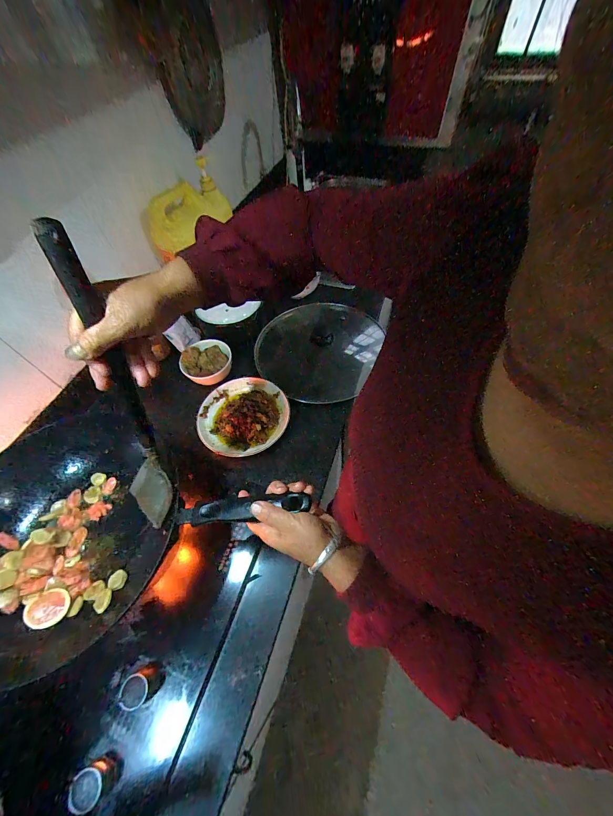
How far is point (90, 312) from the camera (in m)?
0.327
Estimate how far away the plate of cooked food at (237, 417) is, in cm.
65.8
